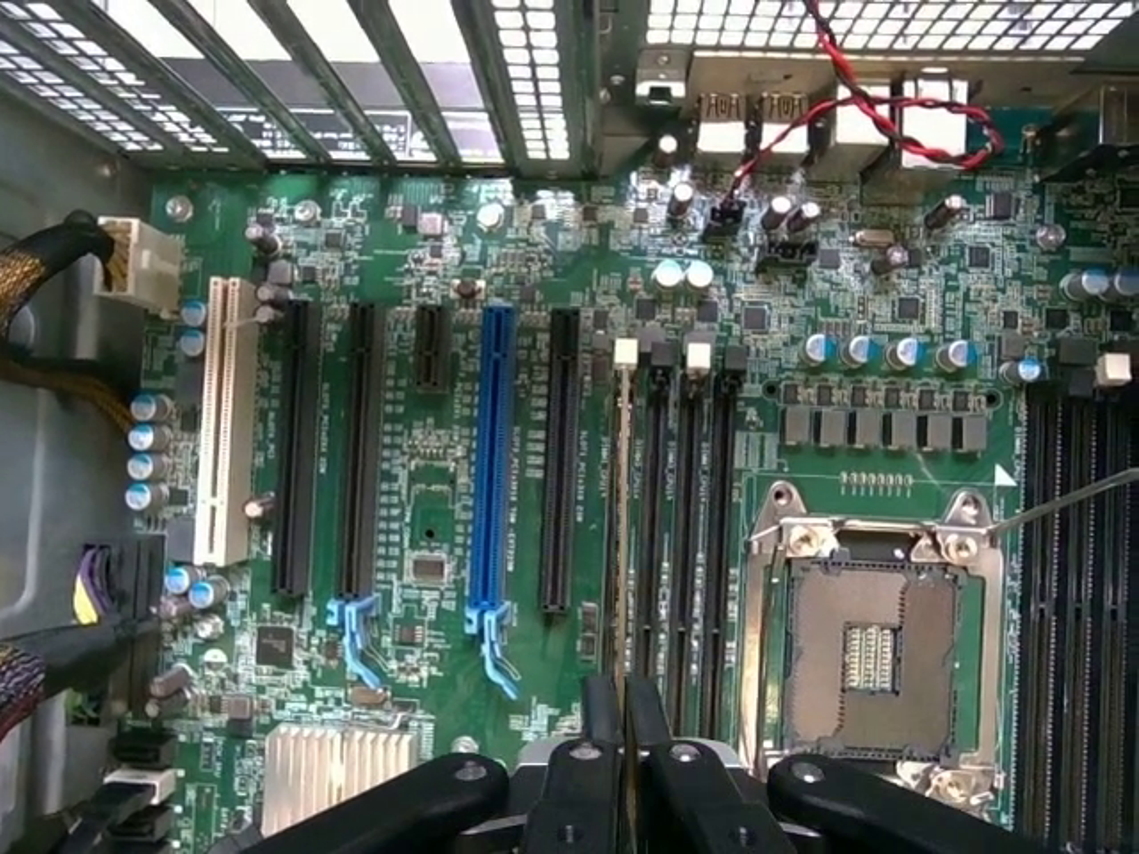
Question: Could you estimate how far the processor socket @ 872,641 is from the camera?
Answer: Around 20.9 centimetres.

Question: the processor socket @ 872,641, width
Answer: Around 4.9 centimetres.

